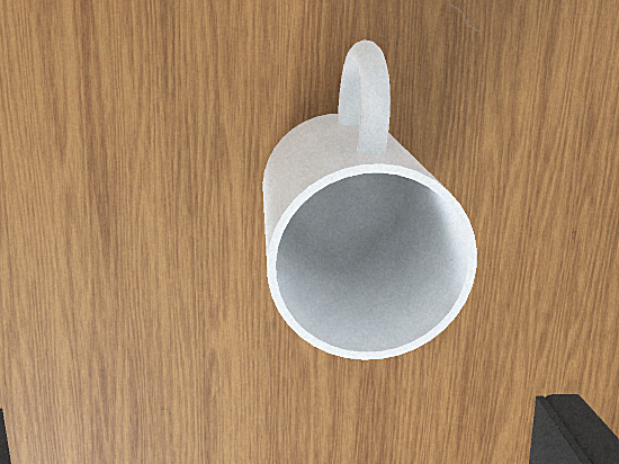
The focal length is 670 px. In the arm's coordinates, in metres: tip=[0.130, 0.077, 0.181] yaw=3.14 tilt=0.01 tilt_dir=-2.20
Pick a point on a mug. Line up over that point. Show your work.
Mug: at (362, 230)
Where the gripper would land: (259, 171)
Error right in the image ≈ 0.049 m
Error up in the image ≈ -0.030 m
Image right, in the arm's axes = (cos(yaw), sin(yaw)) = (cos(3.14), sin(3.14)) = (-1.000, 0.002)
Image up, in the arm's axes = (-sin(yaw), cos(yaw)) = (-0.002, -1.000)
Move = error right × image right + error up × image up = 0.049 × (-1.000, 0.002) + (-0.030) × (-0.002, -1.000) = (-0.049, 0.030) m
Goal = tip + move = (0.130, 0.077) + (-0.049, 0.030) = (0.081, 0.107) m
Distance to move = √((-0.049)² + 0.030²) = 0.057 m
Lined up before the move (within 0.02 m)? 0.057 ≥ 0.02, so no
